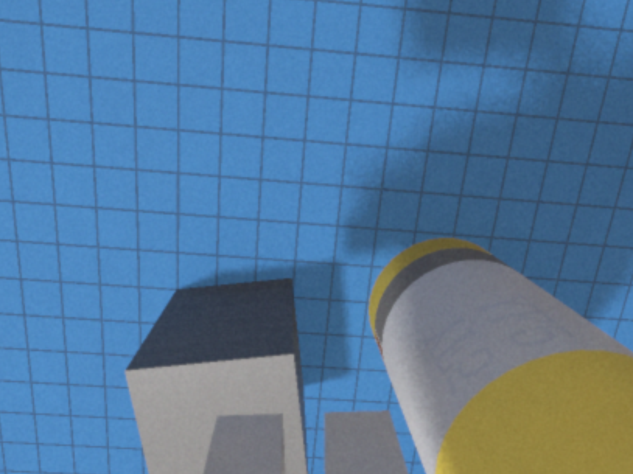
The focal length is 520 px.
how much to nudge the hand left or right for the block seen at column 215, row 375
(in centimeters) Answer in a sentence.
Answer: The left/right gap between the gripper fingers and the block seen at column 215, row 375 measures 2.2 cm left.
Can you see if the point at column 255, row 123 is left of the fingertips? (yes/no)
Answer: yes
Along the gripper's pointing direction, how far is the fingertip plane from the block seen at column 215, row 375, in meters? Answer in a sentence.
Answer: The forward offset of the block seen at column 215, row 375 from the gripper's fingertips along the gripper's pointing direction is 0.040 m.
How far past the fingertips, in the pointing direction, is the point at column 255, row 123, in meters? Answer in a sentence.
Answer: The point at column 255, row 123 lies ahead of the gripper tips, along the gripper axis, by 0.105 m.
